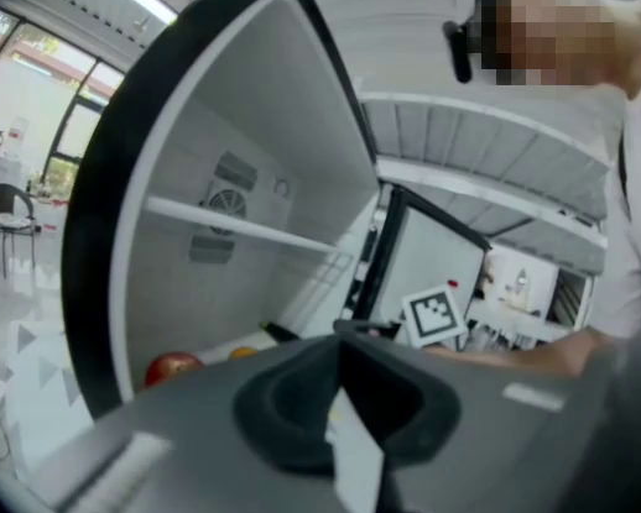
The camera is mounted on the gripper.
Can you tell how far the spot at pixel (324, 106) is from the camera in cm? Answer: Depth: 16.9 centimeters.
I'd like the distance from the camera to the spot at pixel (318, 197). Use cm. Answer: 42.7 centimeters or so.
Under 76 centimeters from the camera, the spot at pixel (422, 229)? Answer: yes
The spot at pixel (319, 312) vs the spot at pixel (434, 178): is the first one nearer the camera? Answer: yes
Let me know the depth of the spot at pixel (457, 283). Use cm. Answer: Around 39.2 centimeters.
